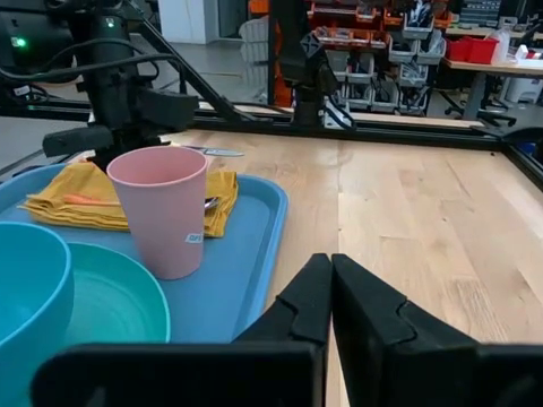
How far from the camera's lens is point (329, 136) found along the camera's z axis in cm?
69.8

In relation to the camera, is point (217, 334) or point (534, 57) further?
point (534, 57)

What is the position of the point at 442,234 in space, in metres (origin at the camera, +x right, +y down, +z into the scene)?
(0.202, 0.037, 0.423)

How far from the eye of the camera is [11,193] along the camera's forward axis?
466 mm

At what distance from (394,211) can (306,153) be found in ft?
0.71

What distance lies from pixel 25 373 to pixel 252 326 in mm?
211

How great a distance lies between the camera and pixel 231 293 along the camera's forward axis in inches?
13.24

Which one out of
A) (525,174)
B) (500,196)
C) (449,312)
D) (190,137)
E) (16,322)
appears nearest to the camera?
(16,322)

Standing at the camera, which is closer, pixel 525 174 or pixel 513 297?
pixel 513 297

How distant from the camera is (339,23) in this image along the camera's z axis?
2430 millimetres

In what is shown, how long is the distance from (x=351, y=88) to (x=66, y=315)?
254.3 centimetres

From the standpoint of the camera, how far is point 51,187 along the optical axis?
0.46m

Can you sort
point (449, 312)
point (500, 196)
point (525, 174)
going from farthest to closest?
point (525, 174)
point (500, 196)
point (449, 312)

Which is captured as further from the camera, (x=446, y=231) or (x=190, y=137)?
(x=190, y=137)

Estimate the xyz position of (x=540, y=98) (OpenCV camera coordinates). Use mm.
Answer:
(2738, -1067, 3594)

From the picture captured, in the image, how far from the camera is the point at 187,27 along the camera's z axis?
494.7cm

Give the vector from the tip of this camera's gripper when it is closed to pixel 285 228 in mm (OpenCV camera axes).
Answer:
(1, 10, 324)

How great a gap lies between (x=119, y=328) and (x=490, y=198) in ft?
1.59

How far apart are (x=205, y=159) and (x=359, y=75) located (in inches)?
93.13

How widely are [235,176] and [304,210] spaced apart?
0.340 feet

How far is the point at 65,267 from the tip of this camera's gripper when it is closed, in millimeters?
205

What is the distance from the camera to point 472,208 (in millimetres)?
475

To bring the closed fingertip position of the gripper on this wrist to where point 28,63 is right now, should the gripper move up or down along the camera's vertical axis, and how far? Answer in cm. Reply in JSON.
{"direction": "up", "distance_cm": 14.6}

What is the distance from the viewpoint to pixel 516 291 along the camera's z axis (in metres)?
0.34

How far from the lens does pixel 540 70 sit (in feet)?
6.48

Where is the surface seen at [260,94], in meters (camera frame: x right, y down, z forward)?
(-0.080, -0.864, 2.944)

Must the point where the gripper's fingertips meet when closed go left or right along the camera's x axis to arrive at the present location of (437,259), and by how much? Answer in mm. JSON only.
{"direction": "right", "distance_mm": 160}
